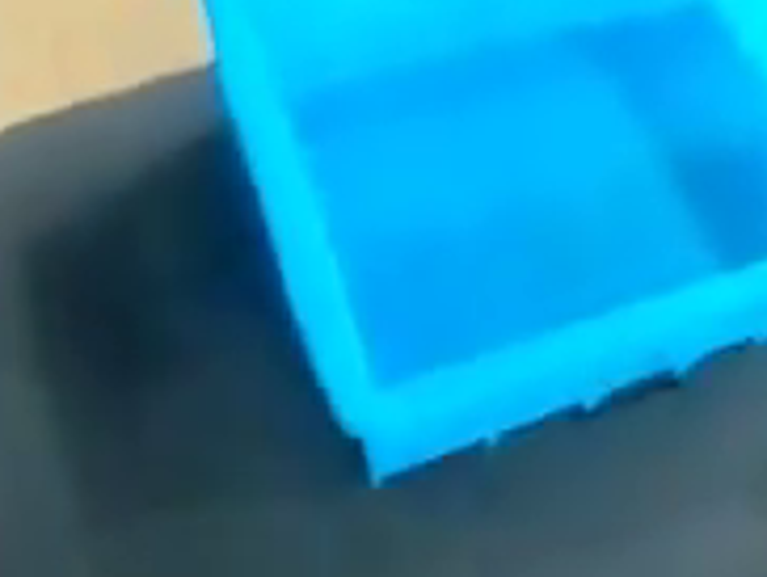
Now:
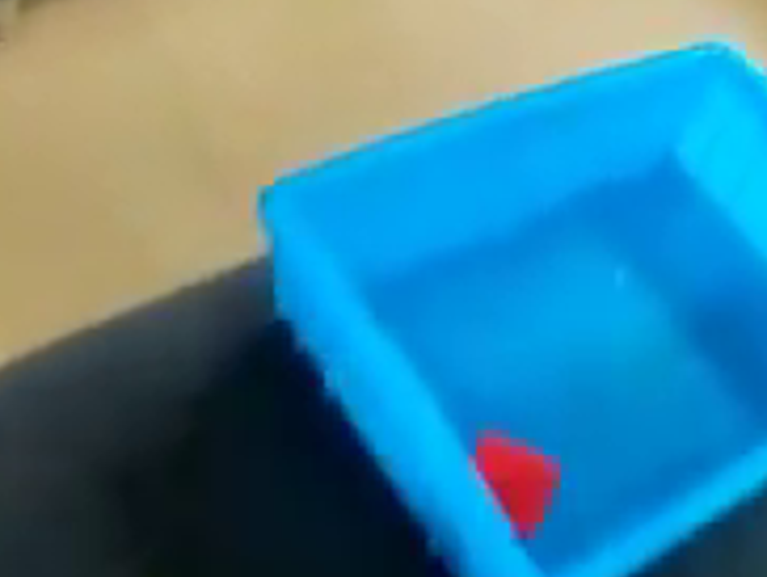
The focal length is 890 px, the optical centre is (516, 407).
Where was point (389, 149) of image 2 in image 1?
out of view
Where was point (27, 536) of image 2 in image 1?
out of view
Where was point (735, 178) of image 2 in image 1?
out of view
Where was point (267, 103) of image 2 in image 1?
out of view
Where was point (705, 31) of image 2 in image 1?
out of view
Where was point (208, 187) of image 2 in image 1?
hidden
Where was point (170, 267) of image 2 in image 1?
hidden
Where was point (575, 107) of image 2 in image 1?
out of view
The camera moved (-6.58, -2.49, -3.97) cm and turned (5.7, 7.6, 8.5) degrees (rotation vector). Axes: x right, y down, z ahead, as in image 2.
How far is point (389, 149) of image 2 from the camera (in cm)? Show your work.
Same point in image 1: out of view, so can't triangulate
Depth ≈ 29.4 cm
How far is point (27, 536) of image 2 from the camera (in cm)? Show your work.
Same point in image 1: out of view, so can't triangulate
Depth ≈ 28.3 cm
